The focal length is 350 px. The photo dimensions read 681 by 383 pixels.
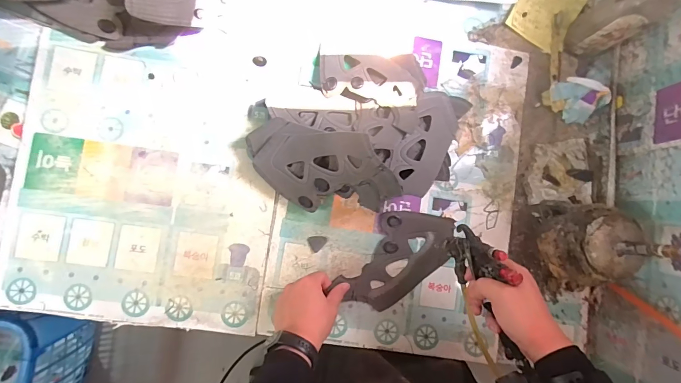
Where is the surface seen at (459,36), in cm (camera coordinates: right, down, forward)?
(21.1, -27.4, 62.1)

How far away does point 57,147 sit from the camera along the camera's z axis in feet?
1.790

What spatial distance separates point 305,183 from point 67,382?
1152 millimetres

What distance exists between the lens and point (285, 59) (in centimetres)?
59.3

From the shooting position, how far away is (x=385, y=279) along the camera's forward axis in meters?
0.567

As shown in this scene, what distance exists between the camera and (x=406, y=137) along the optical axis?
0.542 m

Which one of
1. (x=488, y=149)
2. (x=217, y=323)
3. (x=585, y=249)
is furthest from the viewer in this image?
(x=488, y=149)

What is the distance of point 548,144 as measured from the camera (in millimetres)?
613

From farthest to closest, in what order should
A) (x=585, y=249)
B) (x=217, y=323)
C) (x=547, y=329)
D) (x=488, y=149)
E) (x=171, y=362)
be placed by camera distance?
(x=171, y=362) → (x=488, y=149) → (x=217, y=323) → (x=585, y=249) → (x=547, y=329)

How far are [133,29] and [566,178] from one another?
0.764m

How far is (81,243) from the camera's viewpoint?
0.541 metres

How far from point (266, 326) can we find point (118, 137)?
0.381 meters

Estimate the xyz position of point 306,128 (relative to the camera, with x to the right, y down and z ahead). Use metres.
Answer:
(-0.051, -0.094, 0.522)

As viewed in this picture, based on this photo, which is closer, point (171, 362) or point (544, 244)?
point (544, 244)

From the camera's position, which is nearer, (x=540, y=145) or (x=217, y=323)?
(x=217, y=323)

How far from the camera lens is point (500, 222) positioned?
59.2 cm

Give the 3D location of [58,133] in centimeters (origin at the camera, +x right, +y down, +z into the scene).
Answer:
(-44.3, -9.1, 55.1)

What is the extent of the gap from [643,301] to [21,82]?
1.005 meters

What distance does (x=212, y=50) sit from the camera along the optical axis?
22.98 inches

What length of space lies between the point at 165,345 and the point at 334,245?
104.8 centimetres

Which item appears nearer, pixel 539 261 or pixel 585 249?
pixel 585 249

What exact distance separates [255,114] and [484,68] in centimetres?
40.6

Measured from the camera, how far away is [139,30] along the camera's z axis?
0.567 metres
